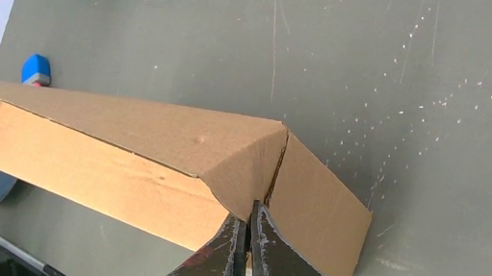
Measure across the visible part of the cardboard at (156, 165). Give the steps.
Physical span ≈ 6.1 cm
Endpoints: (143, 229), (170, 105)
Span in pixels = sqrt((170 - 143)^2 + (229 - 105)^2) = 127 px
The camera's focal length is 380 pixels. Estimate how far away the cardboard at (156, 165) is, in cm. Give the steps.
Depth = focal length * physical span / span in pixels = 380 * 6.1 / 127 = 18.3 cm
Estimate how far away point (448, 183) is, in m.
0.289
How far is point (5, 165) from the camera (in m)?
0.248
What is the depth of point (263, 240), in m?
0.105
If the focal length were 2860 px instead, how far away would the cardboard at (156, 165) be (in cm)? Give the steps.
Depth = focal length * physical span / span in pixels = 2860 * 6.1 / 127 = 137.4 cm
